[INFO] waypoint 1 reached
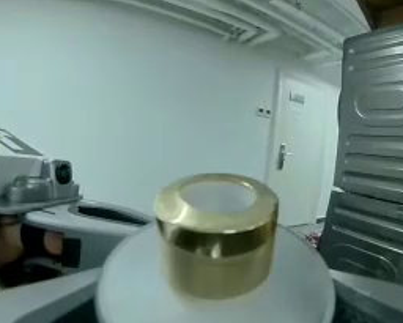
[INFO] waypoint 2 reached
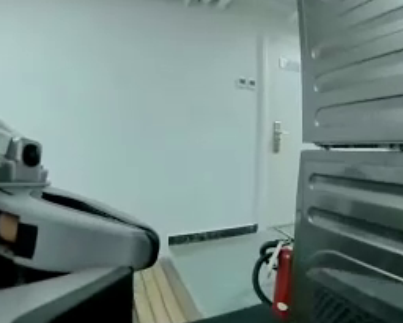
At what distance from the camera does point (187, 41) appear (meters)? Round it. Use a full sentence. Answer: The z-distance from the camera to point (187, 41) is 2.0 meters.
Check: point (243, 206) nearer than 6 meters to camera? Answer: Yes.
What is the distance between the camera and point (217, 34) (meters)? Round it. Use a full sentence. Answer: Point (217, 34) has a depth from the camera of 2.1 meters.
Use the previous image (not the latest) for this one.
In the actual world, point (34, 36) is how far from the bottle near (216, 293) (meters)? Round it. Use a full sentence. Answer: The direct distance between point (34, 36) and the bottle near (216, 293) works out to 2.4 meters.
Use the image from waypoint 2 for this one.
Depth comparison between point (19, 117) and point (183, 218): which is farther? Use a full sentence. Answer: Out of point (19, 117) and point (183, 218), the one further from the camera is point (183, 218).
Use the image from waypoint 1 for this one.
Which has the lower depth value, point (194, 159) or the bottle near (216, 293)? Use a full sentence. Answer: Between the bottle near (216, 293) and point (194, 159), the nearer to the camera turns out to be the bottle near (216, 293).
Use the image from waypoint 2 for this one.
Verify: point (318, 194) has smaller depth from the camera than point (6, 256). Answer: No.
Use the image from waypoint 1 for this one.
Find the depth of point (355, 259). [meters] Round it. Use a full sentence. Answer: The estimated depth of point (355, 259) from the camera is 1.0 meters.
